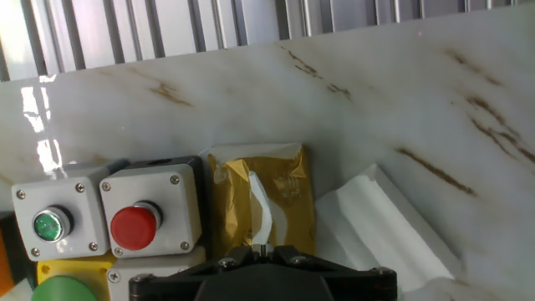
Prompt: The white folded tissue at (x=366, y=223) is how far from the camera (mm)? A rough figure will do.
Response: 337 millimetres

